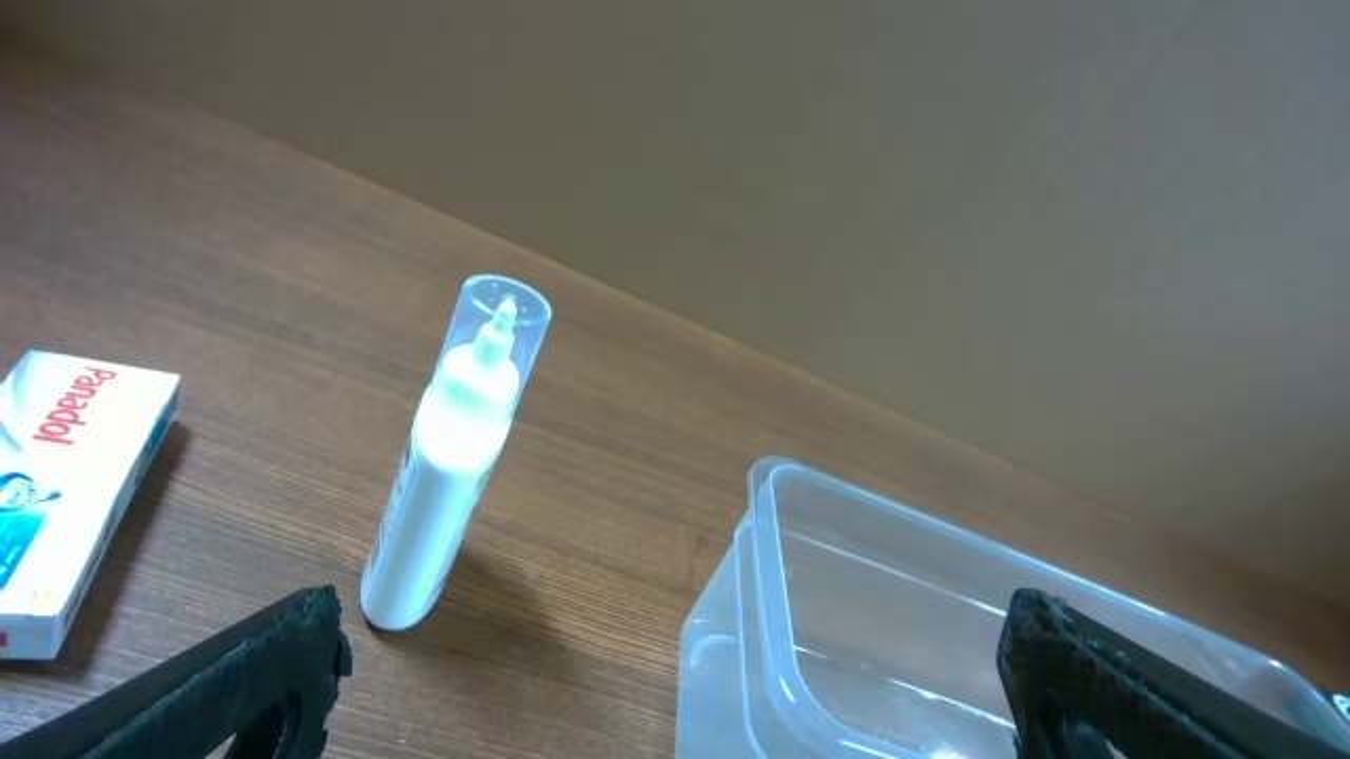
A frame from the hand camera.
Depth of the Panadol box from the viewer? Answer in mm. Roughly is fine. 221
With the gripper opened to 10 mm, will the bottle fit between the fingers? No
I'd like the distance from the camera to the bottle. Answer in mm. Roughly is fine. 216
